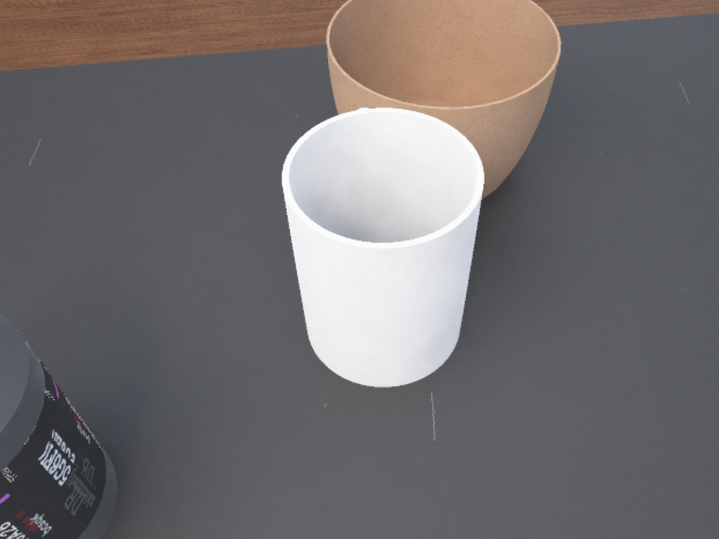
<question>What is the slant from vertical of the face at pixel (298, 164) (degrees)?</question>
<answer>1°</answer>
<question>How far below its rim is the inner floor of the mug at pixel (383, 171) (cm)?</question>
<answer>9.1cm</answer>
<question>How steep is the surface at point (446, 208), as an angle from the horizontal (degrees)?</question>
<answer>89°</answer>
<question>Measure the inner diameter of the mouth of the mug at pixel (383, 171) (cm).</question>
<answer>7.0cm</answer>
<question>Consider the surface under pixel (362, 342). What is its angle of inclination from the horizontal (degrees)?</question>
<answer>89°</answer>
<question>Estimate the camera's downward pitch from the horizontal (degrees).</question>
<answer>51°</answer>
